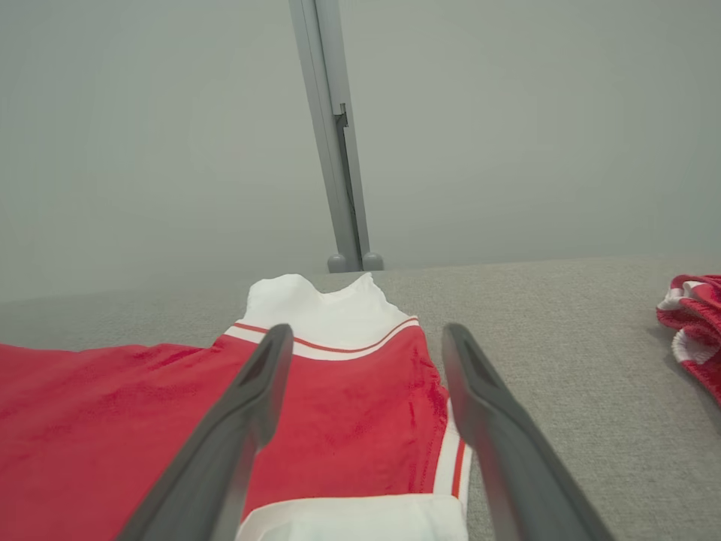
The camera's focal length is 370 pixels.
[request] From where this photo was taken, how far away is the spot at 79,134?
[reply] 69.6 centimetres
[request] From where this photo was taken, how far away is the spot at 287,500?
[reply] 17.4 centimetres
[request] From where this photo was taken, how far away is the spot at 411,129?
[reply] 62.5 centimetres
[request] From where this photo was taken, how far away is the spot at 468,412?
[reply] 8.0 centimetres
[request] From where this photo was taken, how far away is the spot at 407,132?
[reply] 62.8 centimetres
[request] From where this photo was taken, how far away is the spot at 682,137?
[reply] 57.4 centimetres
